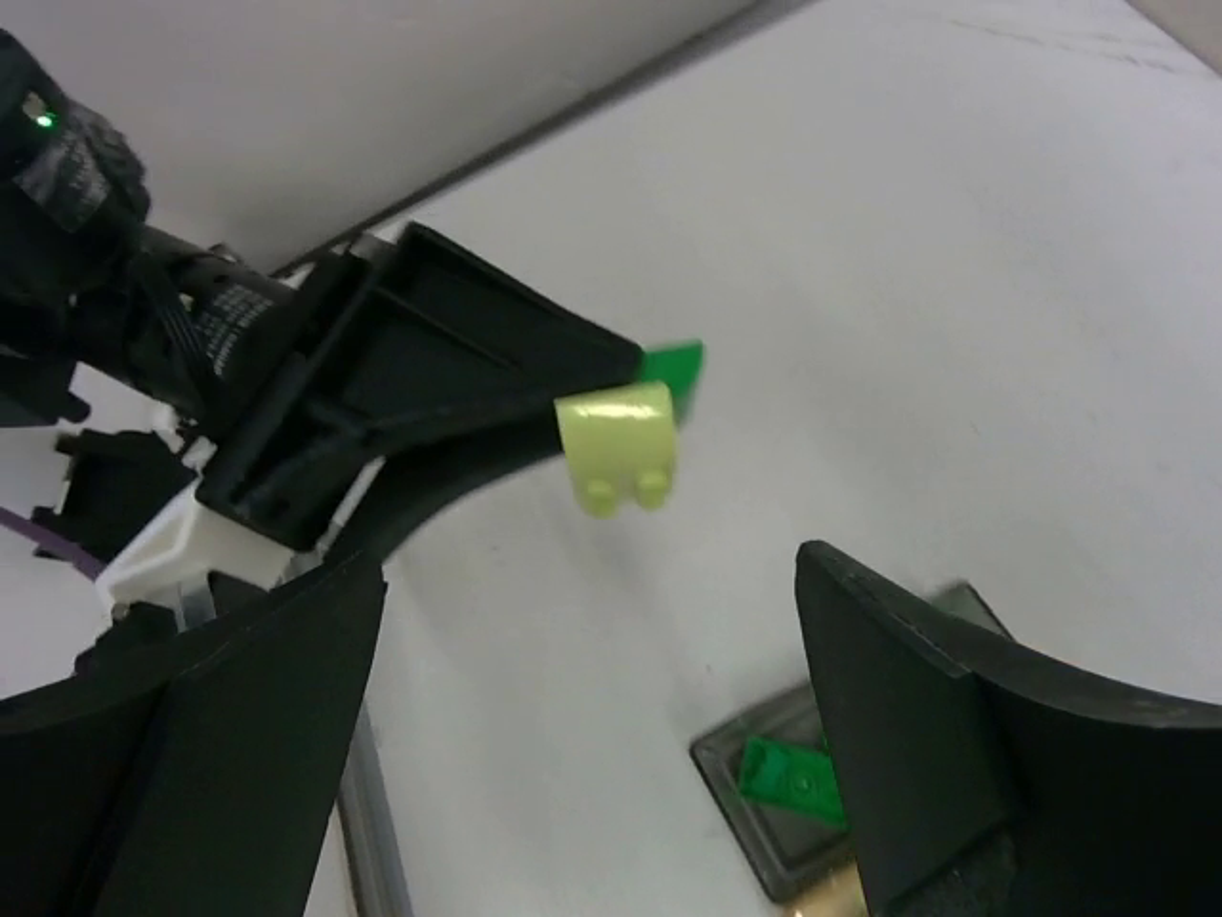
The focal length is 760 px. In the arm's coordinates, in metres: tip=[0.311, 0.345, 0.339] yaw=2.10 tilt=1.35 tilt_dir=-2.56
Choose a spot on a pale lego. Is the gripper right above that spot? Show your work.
Pale lego: pixel (621, 446)
Going straight down, the gripper lands at: (739, 743)
Gap right in the picture ≈ -0.003 m
Gap up in the picture ≈ 0.050 m
Picture right, in the arm's axes = (cos(yaw), sin(yaw)) = (cos(2.10), sin(2.10)) = (-0.505, 0.863)
Picture up, in the arm's axes = (-sin(yaw), cos(yaw)) = (-0.863, -0.505)
Move = gap right × picture right + gap up × picture up = -0.003 × (-0.505, 0.863) + 0.050 × (-0.863, -0.505) = (-0.042, -0.028) m
New position = tip + move = (0.311, 0.345) + (-0.042, -0.028) = (0.269, 0.317) m
Distance to move = √((-0.042)² + (-0.028)²) = 0.050 m
Lined up (within 0.02 m)? 0.050 ≥ 0.02, so no
